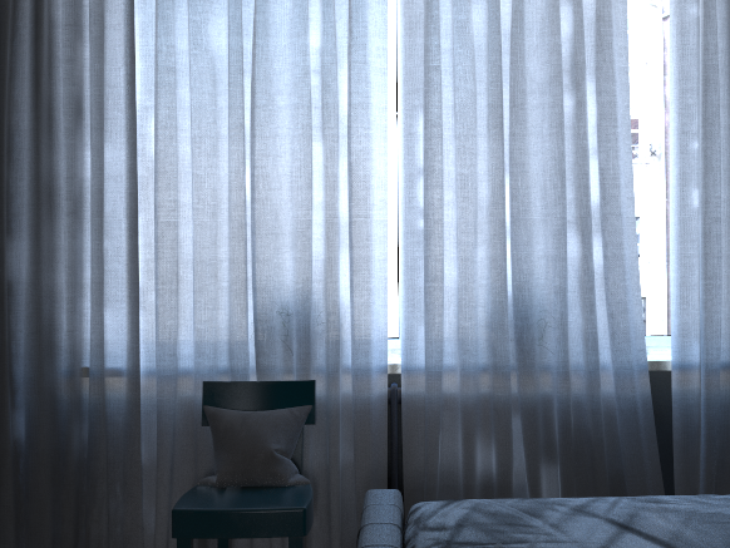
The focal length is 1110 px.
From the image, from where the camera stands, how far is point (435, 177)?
4054mm

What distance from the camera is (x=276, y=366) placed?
412 centimetres

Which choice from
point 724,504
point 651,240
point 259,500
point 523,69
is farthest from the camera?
point 651,240

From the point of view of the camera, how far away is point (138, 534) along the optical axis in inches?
164

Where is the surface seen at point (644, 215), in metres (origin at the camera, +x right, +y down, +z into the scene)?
(1.15, -0.24, 4.50)

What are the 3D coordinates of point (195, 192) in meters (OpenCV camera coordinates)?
(-0.62, -0.30, 4.10)

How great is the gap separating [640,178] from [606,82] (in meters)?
0.63

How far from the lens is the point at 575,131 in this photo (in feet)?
13.2

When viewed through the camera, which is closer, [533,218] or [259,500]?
[259,500]

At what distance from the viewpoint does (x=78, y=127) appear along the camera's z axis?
416 cm

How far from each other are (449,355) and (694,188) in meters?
1.10

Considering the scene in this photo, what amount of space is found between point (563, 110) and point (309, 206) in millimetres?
998

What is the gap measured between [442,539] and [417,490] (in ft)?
4.80

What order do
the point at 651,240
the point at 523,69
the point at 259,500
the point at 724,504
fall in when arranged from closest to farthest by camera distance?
the point at 724,504, the point at 259,500, the point at 523,69, the point at 651,240

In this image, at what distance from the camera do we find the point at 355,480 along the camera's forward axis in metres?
4.12

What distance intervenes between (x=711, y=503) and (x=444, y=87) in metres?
1.85

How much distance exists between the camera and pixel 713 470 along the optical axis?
406cm

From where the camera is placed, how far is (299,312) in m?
4.10

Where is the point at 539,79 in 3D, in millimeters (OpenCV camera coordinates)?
(650, -722, 4074)

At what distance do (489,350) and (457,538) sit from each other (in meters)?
1.49

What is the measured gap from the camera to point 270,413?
3.93m
